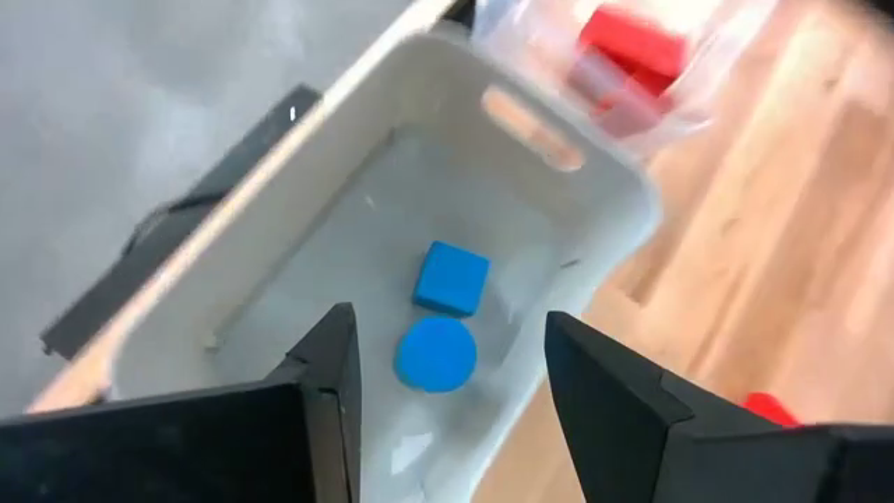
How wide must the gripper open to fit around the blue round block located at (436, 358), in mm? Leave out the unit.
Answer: 31
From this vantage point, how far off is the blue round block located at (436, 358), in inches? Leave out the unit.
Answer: 7.2
